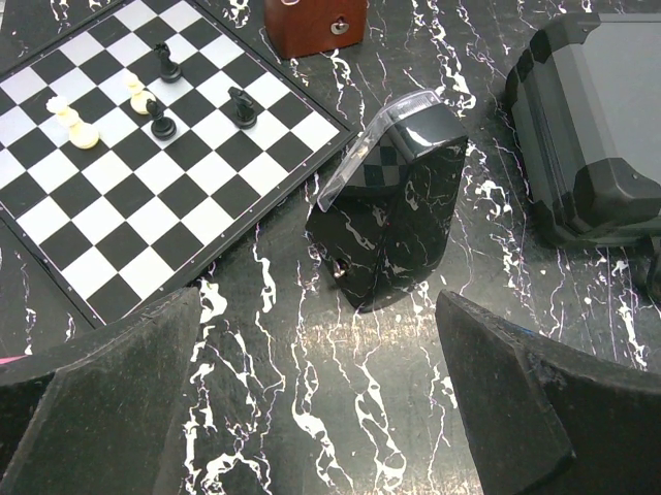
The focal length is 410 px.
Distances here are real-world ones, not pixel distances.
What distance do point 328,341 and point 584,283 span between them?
25.9cm

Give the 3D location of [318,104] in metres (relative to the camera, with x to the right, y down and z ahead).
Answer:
(-0.004, -0.154, 0.425)

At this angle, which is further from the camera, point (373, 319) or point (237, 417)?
point (373, 319)

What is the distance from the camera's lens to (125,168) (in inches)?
15.34

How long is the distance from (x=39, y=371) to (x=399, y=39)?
51.7cm

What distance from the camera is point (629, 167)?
12.67 inches

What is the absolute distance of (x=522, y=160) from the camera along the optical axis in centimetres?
43.8

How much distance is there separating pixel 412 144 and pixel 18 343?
1.227 ft

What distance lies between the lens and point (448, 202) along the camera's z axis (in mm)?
266

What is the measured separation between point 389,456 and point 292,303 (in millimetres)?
155

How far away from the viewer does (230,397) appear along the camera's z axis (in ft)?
1.14

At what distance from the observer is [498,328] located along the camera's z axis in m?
0.12

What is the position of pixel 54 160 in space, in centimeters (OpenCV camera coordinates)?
(-26.2, -8.8, 39.0)

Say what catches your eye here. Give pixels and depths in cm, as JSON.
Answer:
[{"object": "black marbled wedge", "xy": [398, 221], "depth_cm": 25.6}]

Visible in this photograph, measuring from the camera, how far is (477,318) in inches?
4.99

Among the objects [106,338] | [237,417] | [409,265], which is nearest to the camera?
[106,338]

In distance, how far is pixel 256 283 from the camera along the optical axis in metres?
0.38

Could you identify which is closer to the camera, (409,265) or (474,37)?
(409,265)
